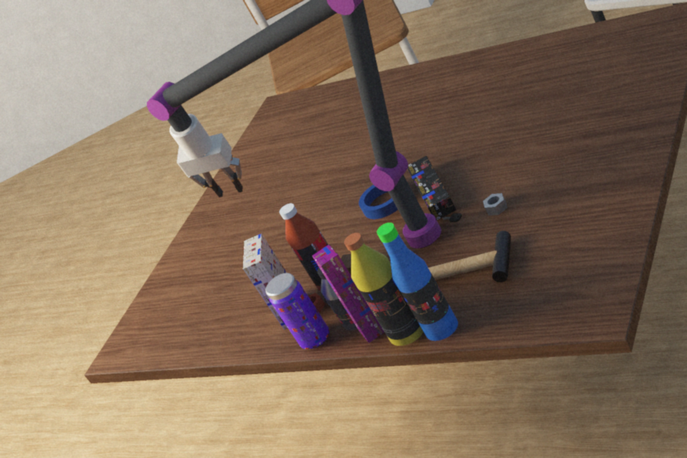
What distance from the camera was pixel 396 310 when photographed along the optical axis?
1903 mm

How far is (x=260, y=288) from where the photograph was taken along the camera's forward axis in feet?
6.844

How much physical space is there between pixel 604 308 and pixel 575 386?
2.649 ft

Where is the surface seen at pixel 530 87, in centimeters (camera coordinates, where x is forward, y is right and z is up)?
(241.4, 40.1, 30.3)

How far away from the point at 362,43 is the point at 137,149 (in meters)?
3.021

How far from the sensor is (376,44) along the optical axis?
3.322 m

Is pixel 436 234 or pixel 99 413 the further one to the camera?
pixel 99 413

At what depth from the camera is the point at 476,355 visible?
1861 mm

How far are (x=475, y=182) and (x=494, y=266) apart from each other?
31.6 centimetres

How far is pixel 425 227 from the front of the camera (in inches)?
83.75

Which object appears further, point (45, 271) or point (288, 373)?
point (45, 271)

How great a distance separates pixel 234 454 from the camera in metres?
2.918

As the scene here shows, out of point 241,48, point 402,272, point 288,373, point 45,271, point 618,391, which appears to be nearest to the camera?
point 402,272

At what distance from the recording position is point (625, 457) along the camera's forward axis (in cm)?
233.6

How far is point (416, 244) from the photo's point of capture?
2.136 metres

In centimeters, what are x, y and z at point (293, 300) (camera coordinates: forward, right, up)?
(199.0, -8.8, -12.6)

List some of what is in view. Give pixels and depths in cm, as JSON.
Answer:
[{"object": "box", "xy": [431, 188], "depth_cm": 221.9}, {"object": "jar", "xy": [297, 310], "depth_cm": 200.1}]

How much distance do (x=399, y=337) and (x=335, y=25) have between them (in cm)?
183.8
